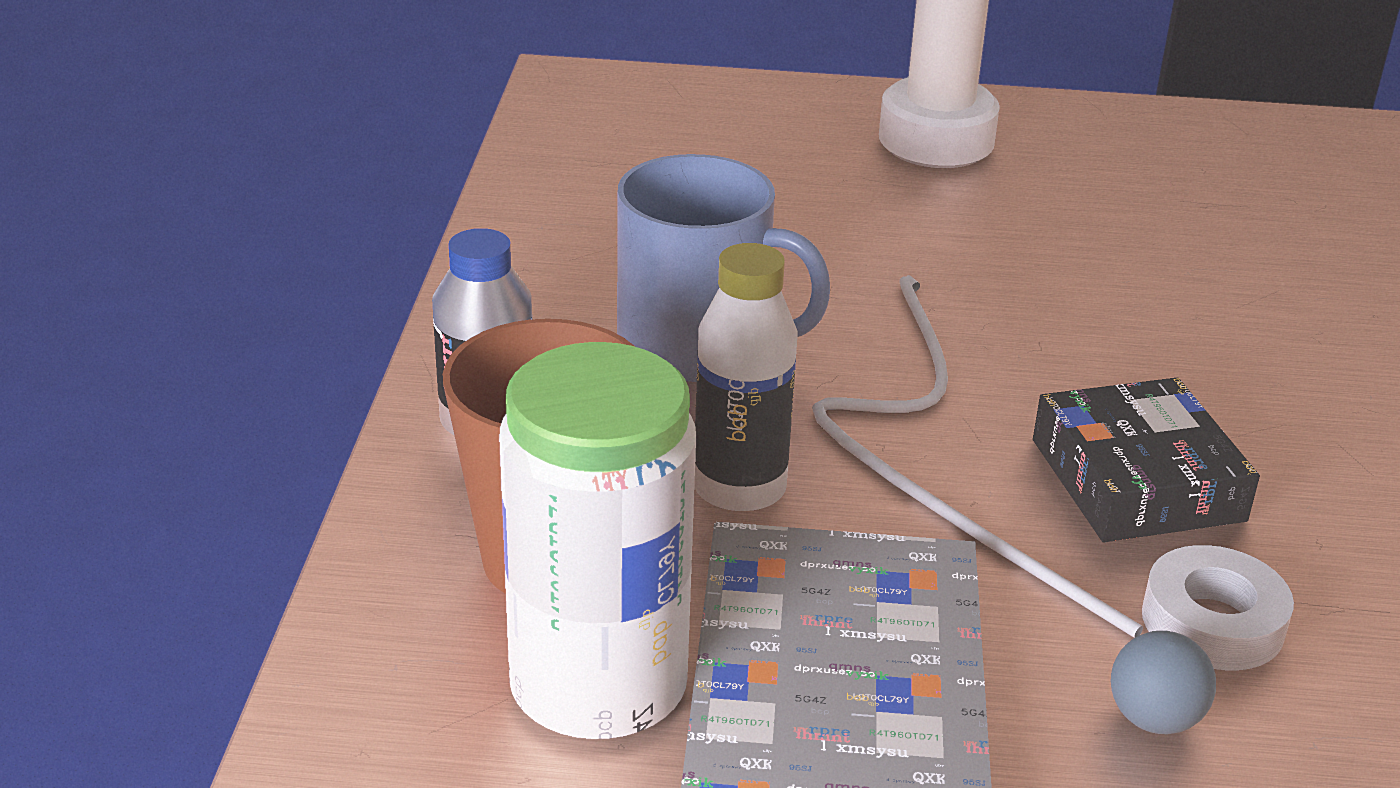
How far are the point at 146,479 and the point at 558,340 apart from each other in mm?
1340

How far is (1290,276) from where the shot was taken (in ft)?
3.52

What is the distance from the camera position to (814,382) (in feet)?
3.17

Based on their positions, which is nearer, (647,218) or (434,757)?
(434,757)

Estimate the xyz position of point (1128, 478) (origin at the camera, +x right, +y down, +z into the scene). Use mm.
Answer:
(204, 40, 852)

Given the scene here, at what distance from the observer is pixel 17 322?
2286 millimetres

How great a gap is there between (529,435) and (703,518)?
8.54 inches

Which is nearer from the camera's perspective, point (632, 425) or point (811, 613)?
point (632, 425)

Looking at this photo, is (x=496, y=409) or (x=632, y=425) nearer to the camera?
(x=632, y=425)

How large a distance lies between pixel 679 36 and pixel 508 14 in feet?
1.02

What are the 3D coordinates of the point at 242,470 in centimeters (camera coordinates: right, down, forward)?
(-52.2, 8.7, 204.5)

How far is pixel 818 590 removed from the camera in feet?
2.62

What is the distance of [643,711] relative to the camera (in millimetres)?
733

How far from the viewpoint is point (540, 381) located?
2.247ft

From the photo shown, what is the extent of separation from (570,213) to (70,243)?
1556 mm

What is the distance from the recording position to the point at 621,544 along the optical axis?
678 millimetres

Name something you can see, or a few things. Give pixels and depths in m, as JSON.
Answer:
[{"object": "jar", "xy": [598, 537], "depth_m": 0.674}]

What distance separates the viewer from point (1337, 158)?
1.21 metres
